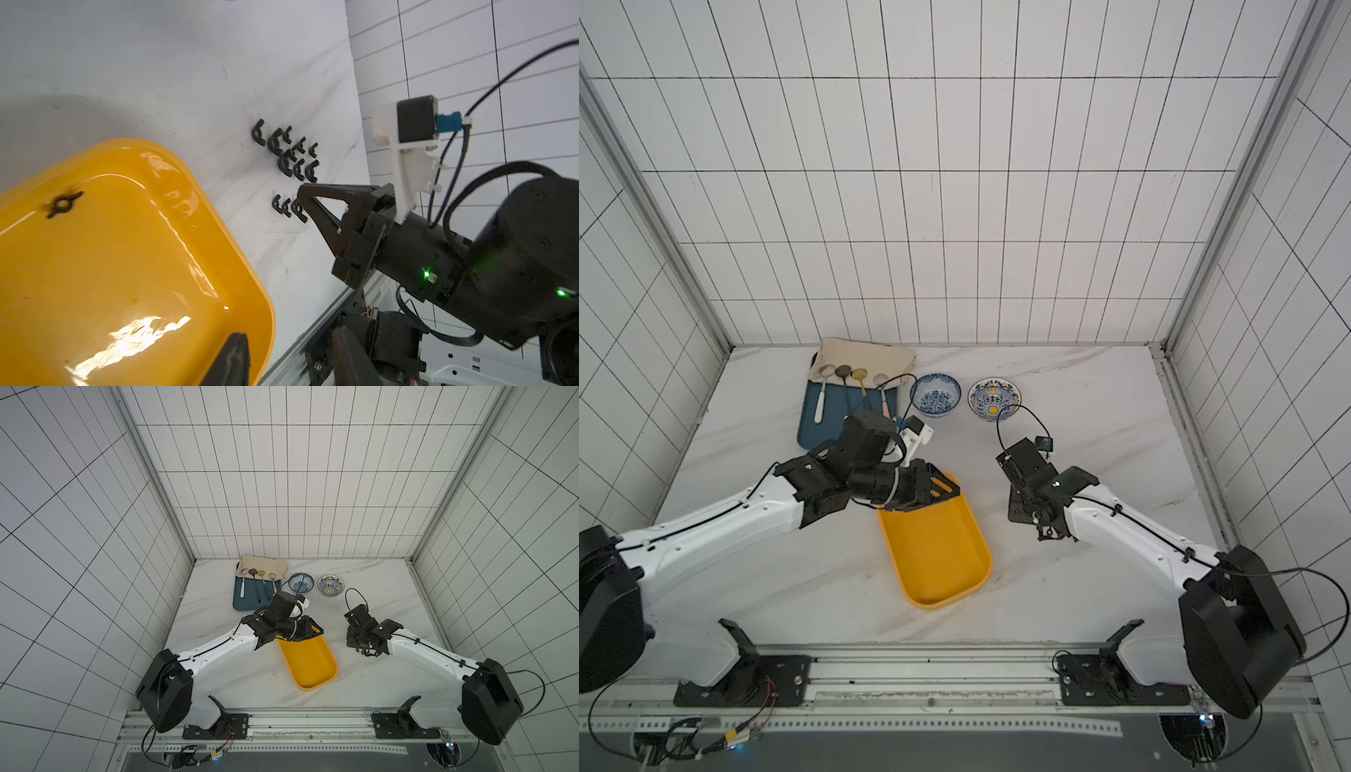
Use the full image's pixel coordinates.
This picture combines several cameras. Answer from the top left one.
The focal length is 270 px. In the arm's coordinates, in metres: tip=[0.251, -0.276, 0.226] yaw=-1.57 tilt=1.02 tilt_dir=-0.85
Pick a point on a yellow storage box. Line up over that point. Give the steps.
Yellow storage box: pixel (8, 313)
Spot straight below the gripper: (89, 273)
Gap right in the picture: about -0.045 m
Gap up in the picture: about -0.019 m
Picture right, in the arm's axes = (cos(yaw), sin(yaw)) = (cos(-1.57), sin(-1.57)) = (0.001, -1.000)
Picture up, in the arm's axes = (-sin(yaw), cos(yaw)) = (1.000, 0.001)
Move = gap right * picture right + gap up * picture up = -0.045 * (0.001, -1.000) + (-0.019) * (1.000, 0.001) = (-0.019, 0.045) m
Target = tip + move = (0.251, -0.276) + (-0.019, 0.045) = (0.232, -0.231) m
Distance to move = sqrt((-0.019)^2 + 0.045^2) = 0.049 m
Lined up to begin with (within 0.02 m)? 0.049 >= 0.02, so no
